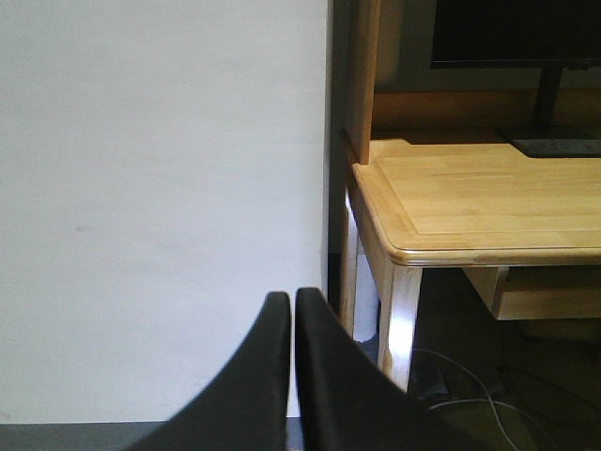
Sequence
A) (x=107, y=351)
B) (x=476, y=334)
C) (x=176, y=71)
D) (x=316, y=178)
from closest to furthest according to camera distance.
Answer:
(x=176, y=71)
(x=316, y=178)
(x=107, y=351)
(x=476, y=334)

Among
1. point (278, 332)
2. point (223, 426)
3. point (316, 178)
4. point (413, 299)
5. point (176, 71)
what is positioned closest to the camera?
point (223, 426)

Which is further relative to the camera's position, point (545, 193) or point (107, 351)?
point (107, 351)

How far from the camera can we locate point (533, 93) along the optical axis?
935 mm

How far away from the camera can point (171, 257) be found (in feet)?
2.939

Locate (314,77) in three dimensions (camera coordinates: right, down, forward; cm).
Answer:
(3.6, -20.7, 75.3)

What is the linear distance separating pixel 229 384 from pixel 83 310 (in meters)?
0.981

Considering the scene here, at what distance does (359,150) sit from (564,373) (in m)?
1.016

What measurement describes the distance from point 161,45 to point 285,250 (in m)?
0.418

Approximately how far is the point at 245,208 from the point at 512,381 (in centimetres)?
97.3

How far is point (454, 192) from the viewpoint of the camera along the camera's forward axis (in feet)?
2.349

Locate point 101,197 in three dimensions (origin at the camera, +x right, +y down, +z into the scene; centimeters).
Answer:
(-34.1, -1.5, 84.1)

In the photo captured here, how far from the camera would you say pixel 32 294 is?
0.931 metres

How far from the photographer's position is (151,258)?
2.942 ft

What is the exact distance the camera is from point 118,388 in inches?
41.04

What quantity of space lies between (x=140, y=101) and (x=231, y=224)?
26.6 centimetres

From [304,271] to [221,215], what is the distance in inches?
7.77

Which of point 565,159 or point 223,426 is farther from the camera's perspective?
point 565,159

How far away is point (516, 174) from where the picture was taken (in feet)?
2.286

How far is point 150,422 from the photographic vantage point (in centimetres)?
109.1

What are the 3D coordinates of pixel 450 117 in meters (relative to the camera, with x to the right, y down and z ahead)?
(0.341, -0.190, 1.008)

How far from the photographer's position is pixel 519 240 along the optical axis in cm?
53.3

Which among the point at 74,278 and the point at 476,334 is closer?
the point at 74,278
